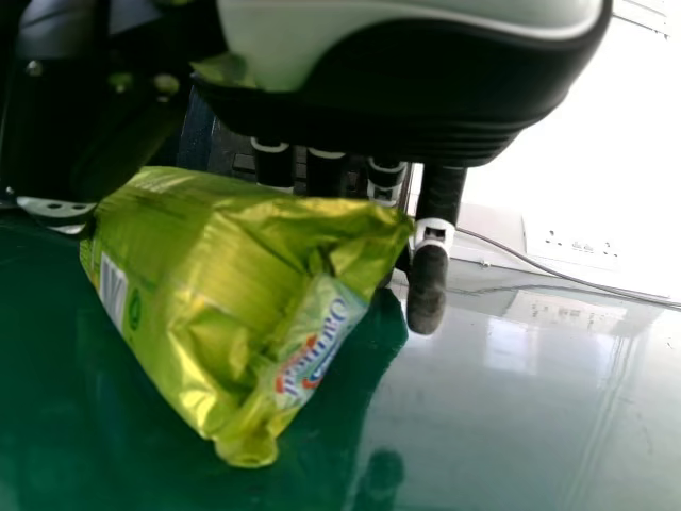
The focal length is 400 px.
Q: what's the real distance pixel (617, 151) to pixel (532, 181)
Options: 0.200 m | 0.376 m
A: 0.200 m
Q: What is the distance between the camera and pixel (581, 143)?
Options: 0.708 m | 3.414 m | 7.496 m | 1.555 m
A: 0.708 m
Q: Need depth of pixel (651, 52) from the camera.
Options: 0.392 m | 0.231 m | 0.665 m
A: 0.665 m
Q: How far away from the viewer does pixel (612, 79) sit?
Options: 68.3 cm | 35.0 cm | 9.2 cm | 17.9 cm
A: 68.3 cm
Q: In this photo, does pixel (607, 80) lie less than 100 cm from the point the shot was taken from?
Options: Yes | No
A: Yes
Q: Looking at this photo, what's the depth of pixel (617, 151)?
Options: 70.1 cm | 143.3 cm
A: 70.1 cm
